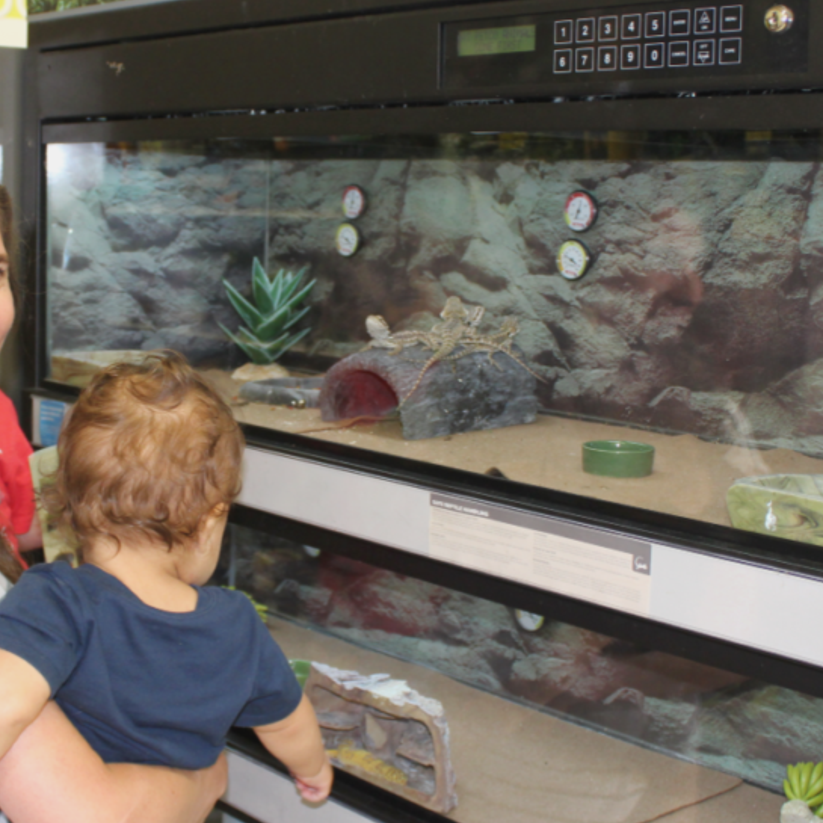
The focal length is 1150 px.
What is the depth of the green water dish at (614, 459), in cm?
128.4
